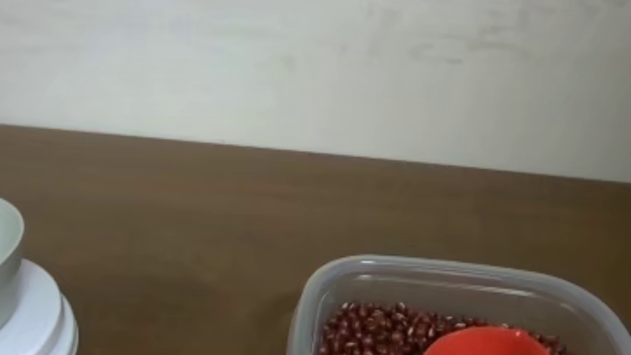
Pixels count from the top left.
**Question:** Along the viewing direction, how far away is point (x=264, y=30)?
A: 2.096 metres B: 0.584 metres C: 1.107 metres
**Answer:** B: 0.584 metres

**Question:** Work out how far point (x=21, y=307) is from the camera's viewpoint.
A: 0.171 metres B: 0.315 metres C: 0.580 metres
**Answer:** B: 0.315 metres

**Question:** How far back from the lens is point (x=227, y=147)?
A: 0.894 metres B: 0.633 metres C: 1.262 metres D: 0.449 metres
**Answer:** B: 0.633 metres

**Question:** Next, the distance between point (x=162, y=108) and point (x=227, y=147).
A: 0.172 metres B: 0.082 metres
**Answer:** B: 0.082 metres

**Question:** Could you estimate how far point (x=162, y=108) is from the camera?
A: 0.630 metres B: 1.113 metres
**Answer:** A: 0.630 metres

